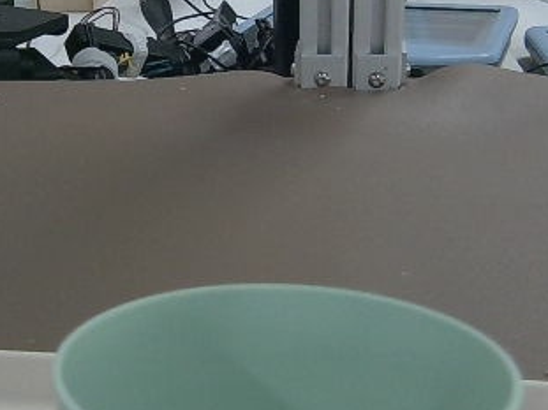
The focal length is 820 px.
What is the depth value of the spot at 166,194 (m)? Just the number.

0.400

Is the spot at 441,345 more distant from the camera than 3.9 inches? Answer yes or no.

yes

